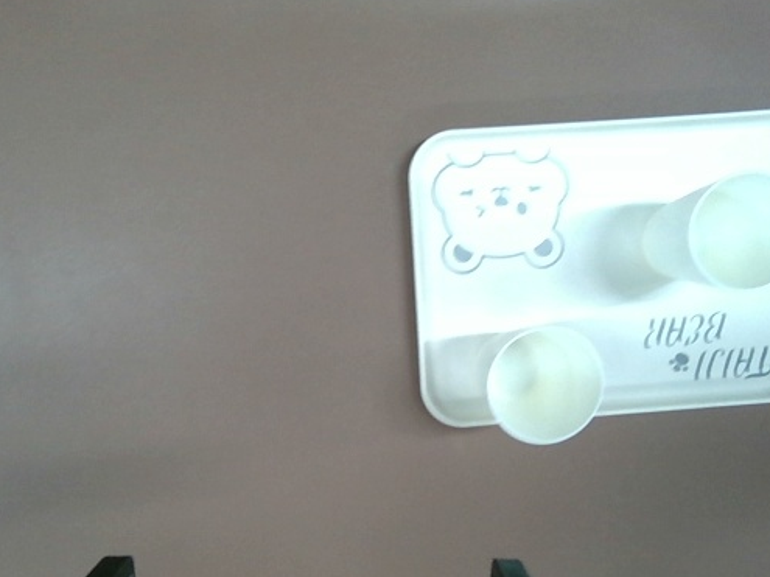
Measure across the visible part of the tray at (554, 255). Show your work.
True size ≈ 22.3 cm
Edges: (610, 121), (629, 413)
Apparent size = √((629 - 610)² + (413 - 121)²) = 293 px
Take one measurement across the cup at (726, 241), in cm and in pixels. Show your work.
True size ≈ 7.2 cm
Edges: (726, 179), (726, 286)
Apparent size = 286 - 179 = 107 px
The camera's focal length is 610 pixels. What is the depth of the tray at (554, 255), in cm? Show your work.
Depth = focal length × true size / apparent size = 610 × 22.3 / 293 = 46.4 cm
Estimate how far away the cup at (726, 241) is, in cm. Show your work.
Depth = focal length × true size / apparent size = 610 × 7.2 / 107 = 41.0 cm
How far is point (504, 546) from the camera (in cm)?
49.2
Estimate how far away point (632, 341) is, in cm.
47.2
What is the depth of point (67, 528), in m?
0.483
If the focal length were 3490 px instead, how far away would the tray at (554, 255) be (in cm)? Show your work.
Depth = focal length × true size / apparent size = 3490 × 22.3 / 293 = 265.6 cm
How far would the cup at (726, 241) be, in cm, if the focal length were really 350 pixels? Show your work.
Depth = focal length × true size / apparent size = 350 × 7.2 / 107 = 23.6 cm
